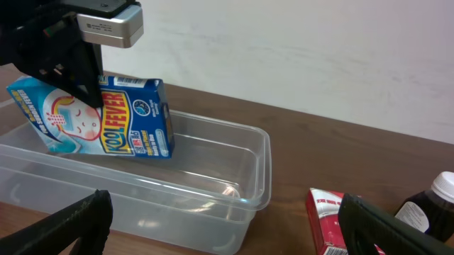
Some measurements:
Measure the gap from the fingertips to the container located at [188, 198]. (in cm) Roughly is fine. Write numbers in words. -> twelve centimetres
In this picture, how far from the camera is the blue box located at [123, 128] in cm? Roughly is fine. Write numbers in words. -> twenty-eight centimetres
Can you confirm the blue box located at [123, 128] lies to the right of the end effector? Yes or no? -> no
